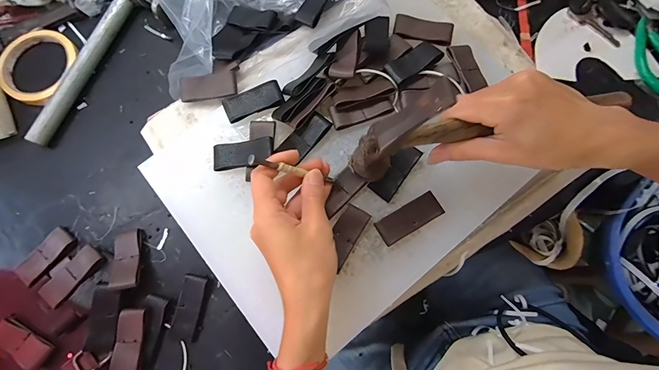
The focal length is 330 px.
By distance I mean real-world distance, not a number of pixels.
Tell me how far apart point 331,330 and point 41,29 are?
49.7cm

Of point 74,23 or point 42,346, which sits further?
point 74,23

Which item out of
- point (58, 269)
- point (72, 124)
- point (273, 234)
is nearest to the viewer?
point (273, 234)

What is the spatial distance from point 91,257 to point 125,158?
0.115 m

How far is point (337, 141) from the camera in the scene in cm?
33.1

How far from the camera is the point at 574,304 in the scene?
98.9cm

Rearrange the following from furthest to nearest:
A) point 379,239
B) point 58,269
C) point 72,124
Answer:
point 72,124, point 58,269, point 379,239

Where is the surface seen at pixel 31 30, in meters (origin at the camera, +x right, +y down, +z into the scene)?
(-0.371, -0.192, 0.407)

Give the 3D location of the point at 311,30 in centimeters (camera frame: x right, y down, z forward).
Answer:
(-2.1, -17.8, 37.7)

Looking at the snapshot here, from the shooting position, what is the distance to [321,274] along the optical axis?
237 millimetres

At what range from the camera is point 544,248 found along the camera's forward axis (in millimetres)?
415

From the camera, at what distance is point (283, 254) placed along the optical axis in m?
0.241

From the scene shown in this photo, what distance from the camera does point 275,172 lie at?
0.268 metres

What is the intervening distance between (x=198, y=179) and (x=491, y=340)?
0.365 meters

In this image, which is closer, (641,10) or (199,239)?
(199,239)

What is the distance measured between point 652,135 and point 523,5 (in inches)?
10.41

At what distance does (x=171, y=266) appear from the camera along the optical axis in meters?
0.351

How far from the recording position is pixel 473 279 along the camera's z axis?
46.2cm

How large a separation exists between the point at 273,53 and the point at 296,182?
0.541 feet

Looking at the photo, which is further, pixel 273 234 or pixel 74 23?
pixel 74 23

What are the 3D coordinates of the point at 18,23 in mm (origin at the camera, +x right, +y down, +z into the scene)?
(-390, -203, 411)

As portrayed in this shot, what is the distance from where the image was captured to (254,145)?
0.320 meters

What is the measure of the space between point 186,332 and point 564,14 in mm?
572
